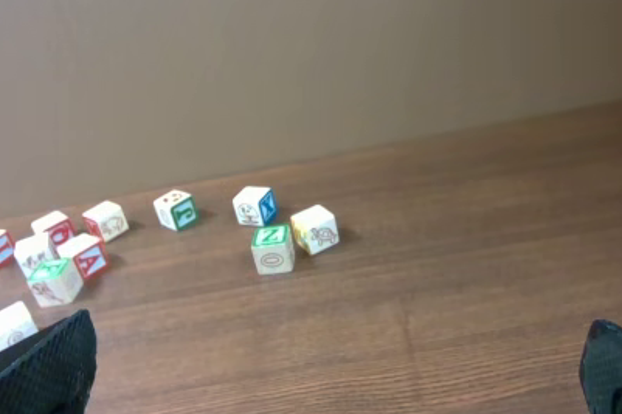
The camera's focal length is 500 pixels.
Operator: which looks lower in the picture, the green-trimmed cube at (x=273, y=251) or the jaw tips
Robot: In the picture, the jaw tips appear lower than the green-trimmed cube at (x=273, y=251).
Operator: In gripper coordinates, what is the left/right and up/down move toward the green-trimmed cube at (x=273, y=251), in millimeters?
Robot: Aligning the claw with the green-trimmed cube at (x=273, y=251) in the gripper's frame takes 58 millimeters to the left and 178 millimeters down.
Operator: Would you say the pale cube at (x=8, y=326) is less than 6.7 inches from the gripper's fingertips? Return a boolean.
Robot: False
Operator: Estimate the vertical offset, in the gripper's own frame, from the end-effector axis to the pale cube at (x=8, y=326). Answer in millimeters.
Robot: The up/down move of the end effector in its own frame that lines it up with the pale cube at (x=8, y=326) is 201 millimeters down.
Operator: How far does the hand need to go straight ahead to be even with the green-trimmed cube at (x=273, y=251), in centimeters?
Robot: 28.5 centimeters along the approach axis.
